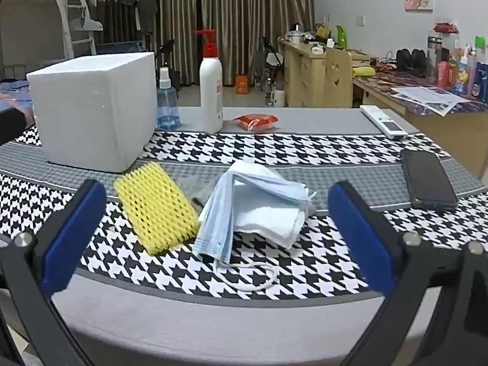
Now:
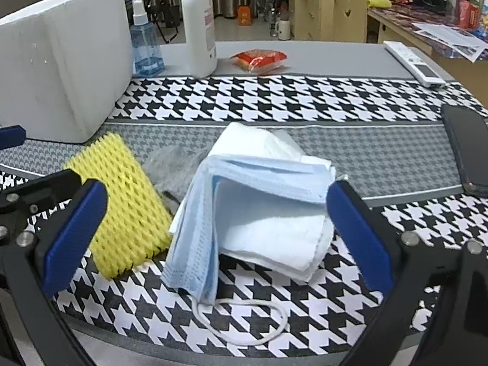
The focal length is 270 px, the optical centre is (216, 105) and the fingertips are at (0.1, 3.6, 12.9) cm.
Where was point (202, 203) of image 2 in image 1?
[224, 194]
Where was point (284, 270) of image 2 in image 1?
[273, 237]
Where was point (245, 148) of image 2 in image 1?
[247, 174]
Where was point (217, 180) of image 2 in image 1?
[235, 179]
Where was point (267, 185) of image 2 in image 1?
[263, 187]
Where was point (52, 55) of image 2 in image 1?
[110, 102]
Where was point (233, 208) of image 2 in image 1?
[243, 201]
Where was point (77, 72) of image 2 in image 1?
[124, 119]
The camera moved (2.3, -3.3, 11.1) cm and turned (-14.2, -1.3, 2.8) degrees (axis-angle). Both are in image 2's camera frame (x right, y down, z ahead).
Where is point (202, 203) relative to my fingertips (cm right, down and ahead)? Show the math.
Same point in image 1: (224, 194)
Lens distortion: small
With the camera's turn undone = (224, 194) rotated by (14.2, 1.3, -2.8) degrees = (232, 124)
Parallax in y = 124 - 203 = -79 px
Pixels from centre = 124 - 105 = 19 px
Depth = (focal length * move down - pixels from centre * move ahead) / parallax = (270 * (-3.3) - 19 * 11.1) / (-79) = (-891 - 210.9) / (-79) = -1101.9 / (-79) = 13.9 cm
Right of the camera ≈ -0.7 cm
Down from the camera ≈ 5.3 cm
Offset = (right, down, depth) - fingertips = (-0.7, 5.3, 13.9) - (0.1, 3.6, 12.9) = (-0.8, 1.7, 1.0) cm
Between the fingers? no
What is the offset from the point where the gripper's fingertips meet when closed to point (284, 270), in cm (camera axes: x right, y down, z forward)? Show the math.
Same point in image 1: (273, 237)
Lens distortion: large, but it mostly cancels out here
With the camera's turn undone = (273, 237) rotated by (14.2, 1.3, -2.8) degrees = (279, 159)
Parallax in y = 159 - 270 = -111 px
Pixels from centre = 159 - 105 = 54 px
Depth = (focal length * move down - pixels from centre * move ahead) / parallax = (270 * (-3.3) - 54 * 11.1) / (-111) = (-891 - 599.4) / (-111) = -1490.4 / (-111) = 13.4 cm
Right of the camera ≈ 4.0 cm
Down from the camera ≈ 9.7 cm
Offset = (right, down, depth) - fingertips = (4.0, 9.7, 13.4) - (0.1, 3.6, 12.9) = (3.9, 6.1, 0.5) cm
Between the fingers? no
